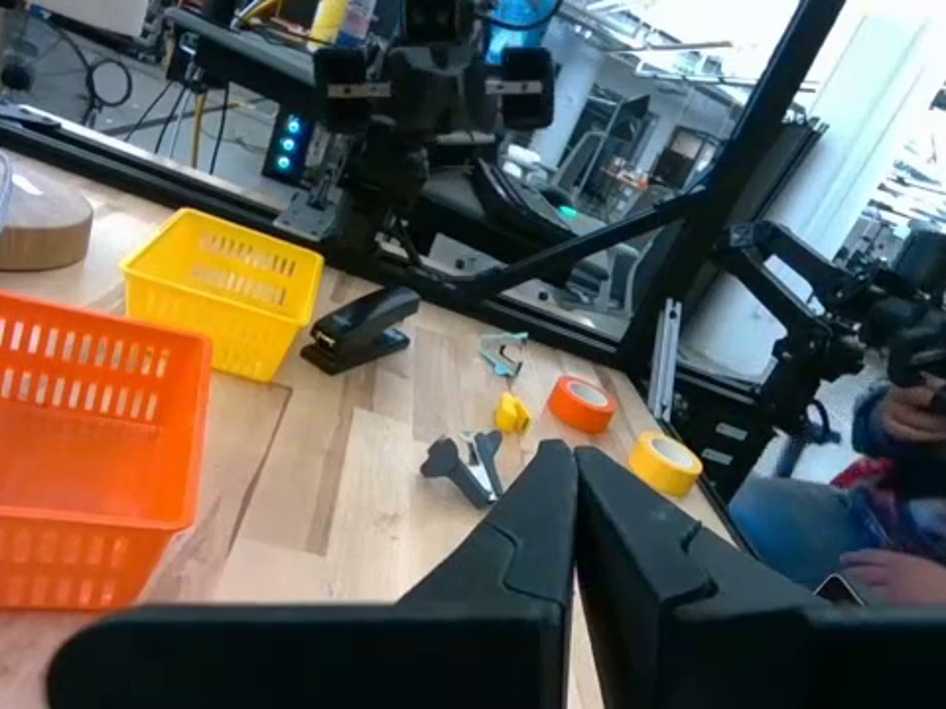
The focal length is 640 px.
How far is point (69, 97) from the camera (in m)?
3.208
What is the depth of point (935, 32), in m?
3.021
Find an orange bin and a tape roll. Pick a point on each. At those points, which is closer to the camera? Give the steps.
Orange bin: at (42, 394), depth ≈ 32.2 cm
Tape roll: at (663, 463), depth ≈ 56.1 cm
Depths: 32.2 < 56.1
Closer: orange bin
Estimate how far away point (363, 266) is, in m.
0.722
